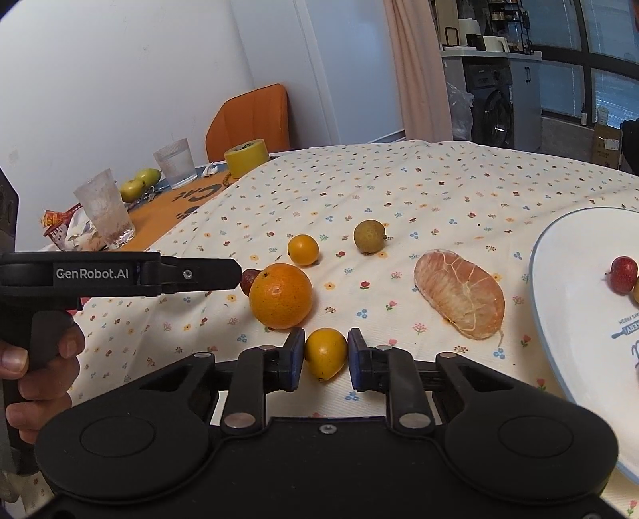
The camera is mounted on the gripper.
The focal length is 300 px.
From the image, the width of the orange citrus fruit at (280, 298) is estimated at 4.1 centimeters.
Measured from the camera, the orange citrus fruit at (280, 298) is 17.9 centimeters away.
